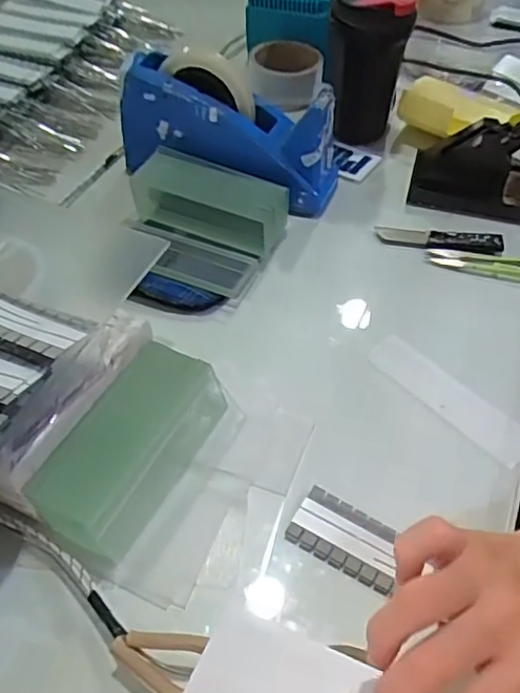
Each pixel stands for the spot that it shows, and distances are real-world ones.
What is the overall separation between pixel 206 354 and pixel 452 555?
0.933ft

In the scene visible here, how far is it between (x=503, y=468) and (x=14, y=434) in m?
0.331

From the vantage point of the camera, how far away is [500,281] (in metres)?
0.564

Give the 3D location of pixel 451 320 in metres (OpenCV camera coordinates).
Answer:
(0.165, -0.022, 0.532)

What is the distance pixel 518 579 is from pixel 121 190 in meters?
0.542

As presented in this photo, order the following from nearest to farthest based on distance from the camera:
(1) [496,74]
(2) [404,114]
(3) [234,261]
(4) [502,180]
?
(3) [234,261] → (4) [502,180] → (2) [404,114] → (1) [496,74]

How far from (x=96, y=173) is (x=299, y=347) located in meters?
0.299

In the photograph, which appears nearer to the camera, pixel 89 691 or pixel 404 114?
pixel 89 691

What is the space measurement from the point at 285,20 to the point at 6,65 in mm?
329

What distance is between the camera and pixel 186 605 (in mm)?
374

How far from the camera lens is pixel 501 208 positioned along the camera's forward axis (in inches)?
24.50

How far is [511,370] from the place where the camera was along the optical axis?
50.0cm

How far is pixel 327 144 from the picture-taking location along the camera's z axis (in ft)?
1.980

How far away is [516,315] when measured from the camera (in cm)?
53.9

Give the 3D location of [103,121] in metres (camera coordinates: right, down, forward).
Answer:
(-0.176, -0.254, 0.718)

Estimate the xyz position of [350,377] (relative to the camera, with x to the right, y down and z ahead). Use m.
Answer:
(0.073, 0.025, 0.495)

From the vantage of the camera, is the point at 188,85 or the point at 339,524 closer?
the point at 339,524

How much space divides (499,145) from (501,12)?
1.507 ft

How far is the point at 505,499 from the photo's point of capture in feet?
1.449

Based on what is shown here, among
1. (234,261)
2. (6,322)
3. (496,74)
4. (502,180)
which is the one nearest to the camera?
(6,322)

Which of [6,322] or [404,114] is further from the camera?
[404,114]

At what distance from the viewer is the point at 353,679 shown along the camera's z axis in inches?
11.42

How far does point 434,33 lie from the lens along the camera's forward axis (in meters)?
0.902
